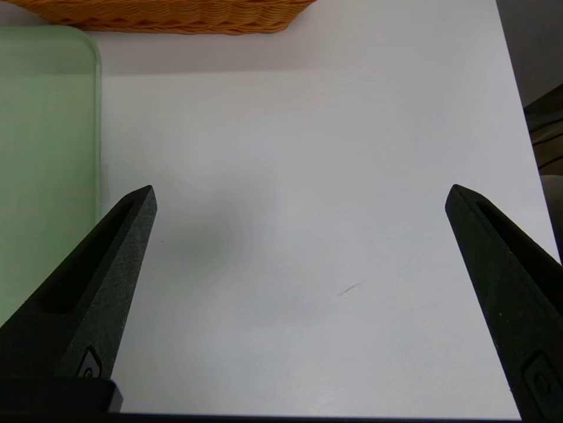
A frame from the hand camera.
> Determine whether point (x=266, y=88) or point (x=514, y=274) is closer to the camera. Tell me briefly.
point (x=514, y=274)
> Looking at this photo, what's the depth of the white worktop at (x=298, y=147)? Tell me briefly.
34.4 centimeters from the camera.
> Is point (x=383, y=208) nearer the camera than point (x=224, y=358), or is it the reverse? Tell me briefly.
Point (x=224, y=358) is nearer.
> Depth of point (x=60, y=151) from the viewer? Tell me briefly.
31.2 centimeters from the camera.
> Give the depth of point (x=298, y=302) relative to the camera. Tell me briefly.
The camera is 31.1 centimeters from point (x=298, y=302).
